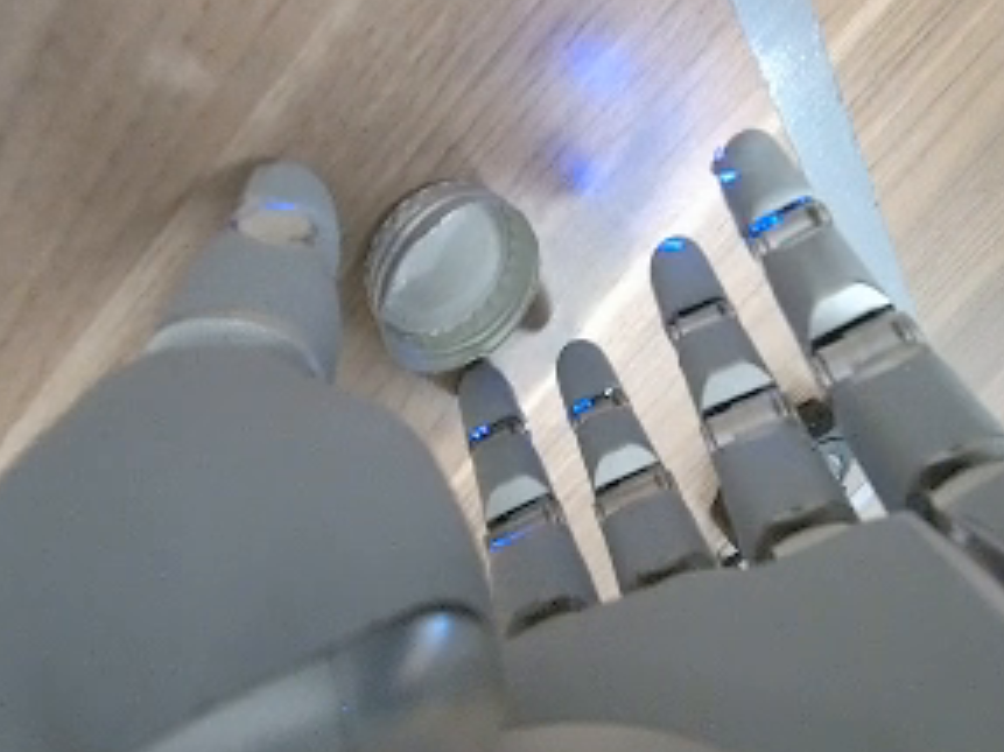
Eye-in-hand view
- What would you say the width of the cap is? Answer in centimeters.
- 4.2 centimeters
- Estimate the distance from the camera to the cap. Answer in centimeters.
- 17.9 centimeters
